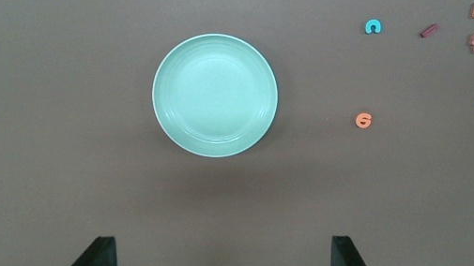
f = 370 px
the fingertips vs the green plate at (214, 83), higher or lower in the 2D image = lower
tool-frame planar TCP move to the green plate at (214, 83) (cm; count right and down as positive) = (-4.4, -6.2)
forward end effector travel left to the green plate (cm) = 43.2
